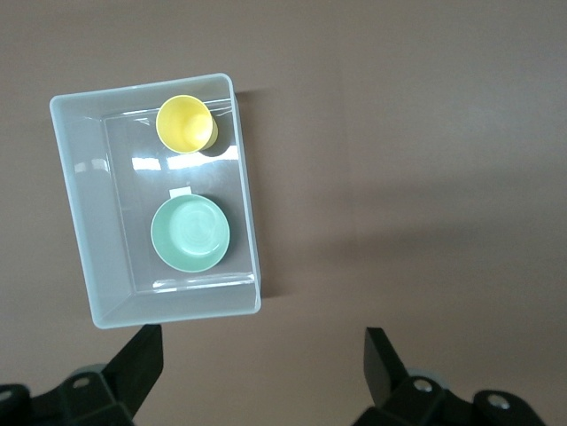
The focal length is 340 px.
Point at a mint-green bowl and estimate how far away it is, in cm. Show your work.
Position in the image: (190, 225)
Edge pixels: (151, 233), (229, 233)
Apparent size = 229 − 151 = 78 px
Actual size ≈ 12.1 cm
Distance from the camera = focal length × actual size ÷ apparent size = 340 × 12.1 ÷ 78 = 52.7 cm
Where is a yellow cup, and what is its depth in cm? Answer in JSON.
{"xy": [186, 124], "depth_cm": 53.8}
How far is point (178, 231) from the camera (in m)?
0.562
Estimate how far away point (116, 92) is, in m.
0.442
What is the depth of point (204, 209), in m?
0.556
